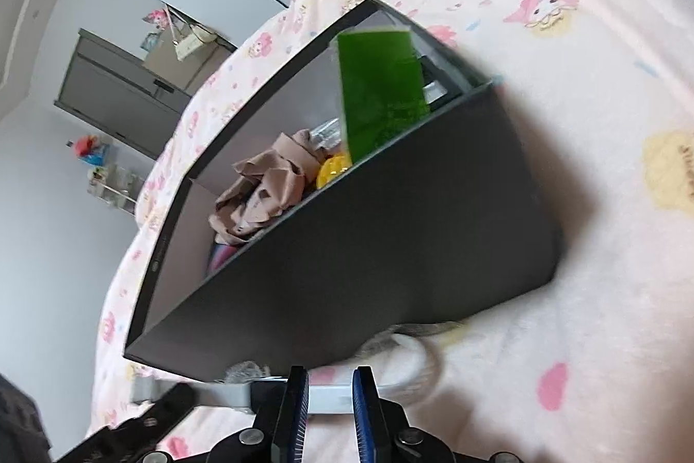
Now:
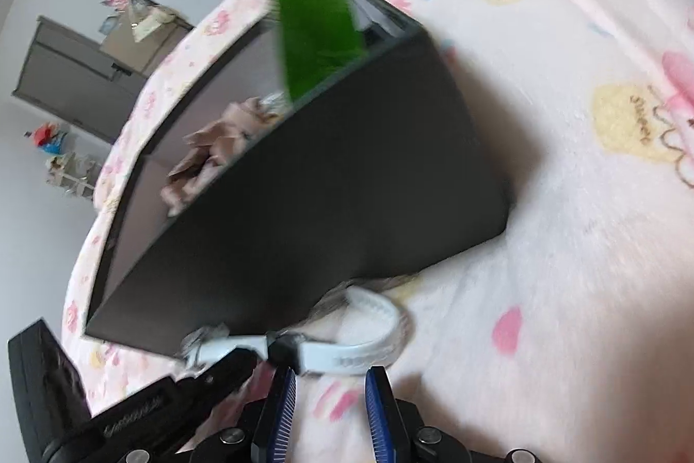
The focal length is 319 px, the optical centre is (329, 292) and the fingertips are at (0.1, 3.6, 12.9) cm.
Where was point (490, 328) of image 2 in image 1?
[537, 382]
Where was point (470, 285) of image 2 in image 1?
[518, 336]
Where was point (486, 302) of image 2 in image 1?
[533, 354]
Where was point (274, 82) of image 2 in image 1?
[324, 116]
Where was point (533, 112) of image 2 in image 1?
[587, 163]
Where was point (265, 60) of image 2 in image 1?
[314, 92]
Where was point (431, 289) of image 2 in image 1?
[479, 337]
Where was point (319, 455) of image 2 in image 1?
out of view
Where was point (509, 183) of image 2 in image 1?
[560, 232]
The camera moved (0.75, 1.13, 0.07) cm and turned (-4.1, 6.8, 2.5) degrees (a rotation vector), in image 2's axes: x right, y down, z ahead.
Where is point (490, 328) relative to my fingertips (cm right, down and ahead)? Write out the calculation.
In image 1: (537, 382)
Lens distortion: too large to triangulate
Depth by eye ≈ 11.4 cm
Right of the camera ≈ 6.4 cm
Down from the camera ≈ 1.4 cm
From the fingertips = (right, down, depth) − fingertips = (6.4, 1.4, 11.4) − (0.1, 3.6, 12.9) = (6.3, -2.2, -1.5) cm
Between the fingers? no
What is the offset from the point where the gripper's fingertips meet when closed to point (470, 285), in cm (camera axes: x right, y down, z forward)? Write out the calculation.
In image 1: (518, 336)
Lens distortion: too large to triangulate
Depth by eye ≈ 12.9 cm
Right of the camera ≈ 6.1 cm
Down from the camera ≈ -0.3 cm
From the fingertips = (right, down, depth) − fingertips = (6.1, -0.3, 12.9) − (0.1, 3.6, 12.9) = (6.0, -3.9, 0.0) cm
Between the fingers? no
